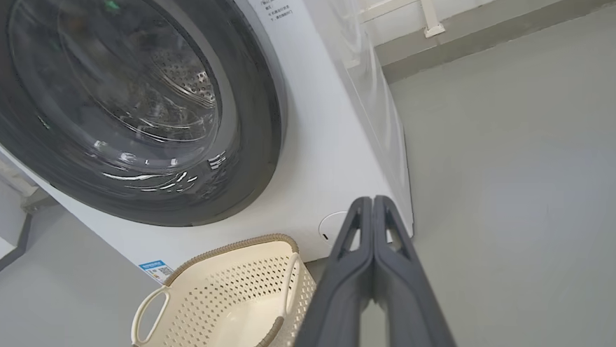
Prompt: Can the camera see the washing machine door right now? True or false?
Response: true

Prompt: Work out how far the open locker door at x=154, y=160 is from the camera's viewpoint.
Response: I can't spot any open locker door.

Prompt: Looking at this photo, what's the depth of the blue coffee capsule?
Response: I can't tell, because I don't see any blue coffee capsule.

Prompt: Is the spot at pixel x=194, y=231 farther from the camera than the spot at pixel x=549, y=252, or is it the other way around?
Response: the spot at pixel x=194, y=231

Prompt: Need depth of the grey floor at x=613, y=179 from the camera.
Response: ~49.9 centimetres

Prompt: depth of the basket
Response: ~71.0 centimetres

